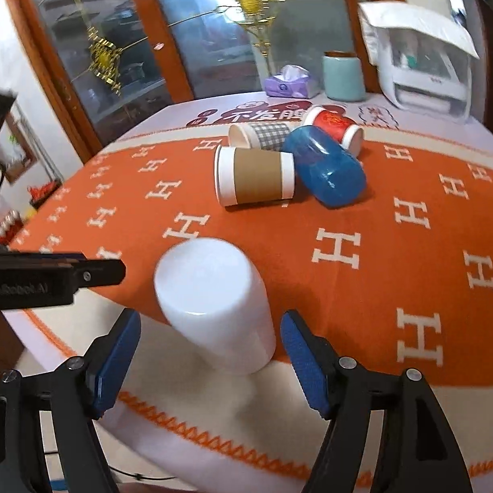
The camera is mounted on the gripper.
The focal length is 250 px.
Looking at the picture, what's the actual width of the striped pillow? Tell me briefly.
This image doesn't seem to have a striped pillow in it.
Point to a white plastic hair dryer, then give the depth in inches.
I can't find the white plastic hair dryer in this picture.
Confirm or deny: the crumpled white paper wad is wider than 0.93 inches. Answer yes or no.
No crumpled white paper wad in view, so I can't say.
